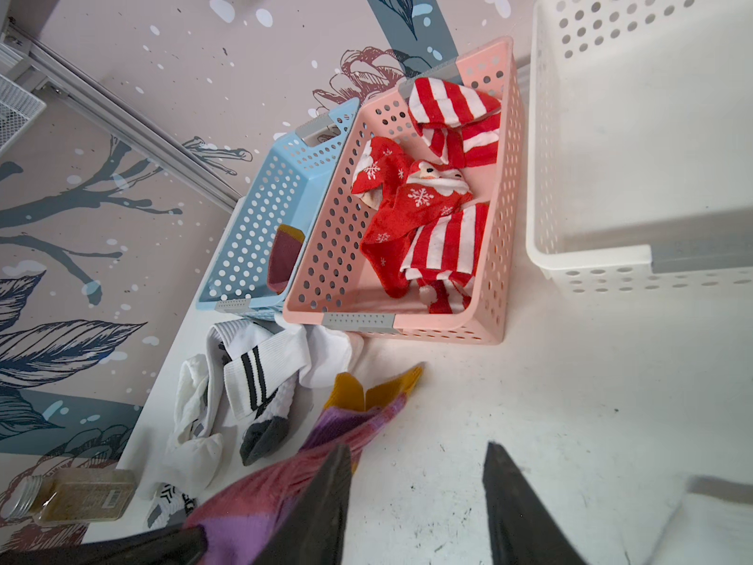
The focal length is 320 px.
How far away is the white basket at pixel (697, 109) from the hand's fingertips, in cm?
34.9 cm.

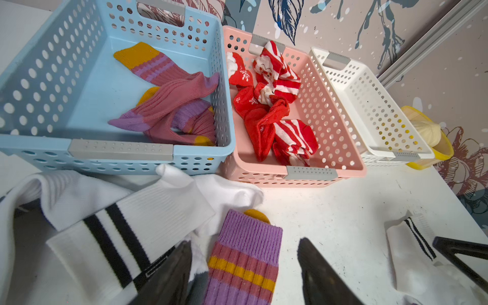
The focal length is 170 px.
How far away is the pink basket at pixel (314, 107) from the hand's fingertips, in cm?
33.6 cm.

